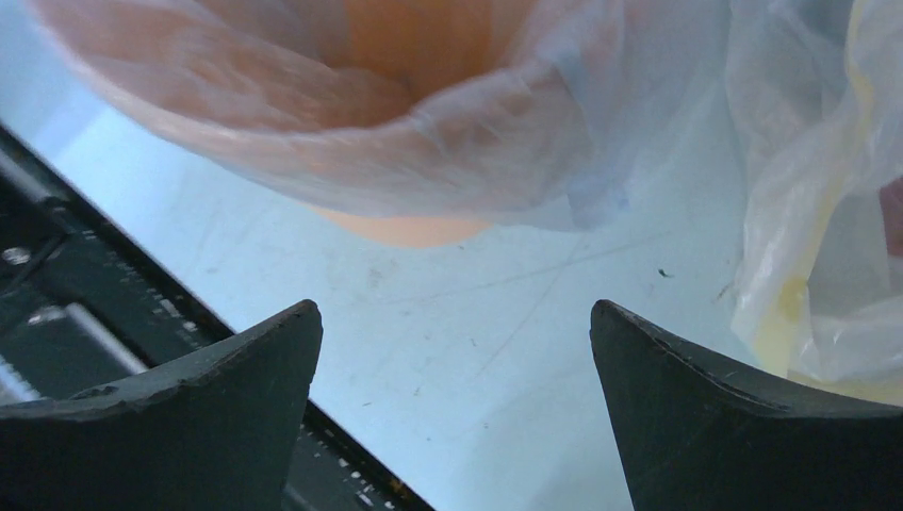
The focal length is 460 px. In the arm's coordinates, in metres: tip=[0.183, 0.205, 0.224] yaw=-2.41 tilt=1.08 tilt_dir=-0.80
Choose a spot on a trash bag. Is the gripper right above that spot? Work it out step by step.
Trash bag: pixel (817, 50)
Spot straight below the gripper: (473, 327)
Gap right in the picture ≈ 0.235 m
Gap up in the picture ≈ 0.181 m
Picture right, in the arm's axes = (cos(yaw), sin(yaw)) = (cos(-2.41), sin(-2.41)) = (-0.744, -0.668)
Picture up, in the arm's axes = (-sin(yaw), cos(yaw)) = (0.668, -0.744)
Move = gap right * picture right + gap up * picture up = 0.235 * (-0.744, -0.668) + 0.181 * (0.668, -0.744) = (-0.054, -0.292) m
Target = tip + move = (0.183, 0.205) + (-0.054, -0.292) = (0.129, -0.087) m
Length of the move = sqrt((-0.054)^2 + (-0.292)^2) = 0.297 m
Lined up (within 0.02 m)? 0.297 >= 0.02, so no
